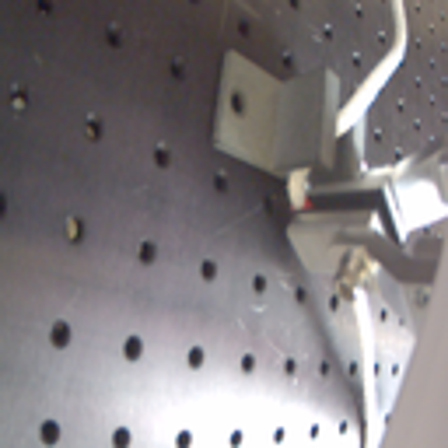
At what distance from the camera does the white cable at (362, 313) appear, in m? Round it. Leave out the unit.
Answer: 0.19
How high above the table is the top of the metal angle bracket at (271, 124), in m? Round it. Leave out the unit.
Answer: 0.03
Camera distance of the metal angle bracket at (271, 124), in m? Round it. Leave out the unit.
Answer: 0.14
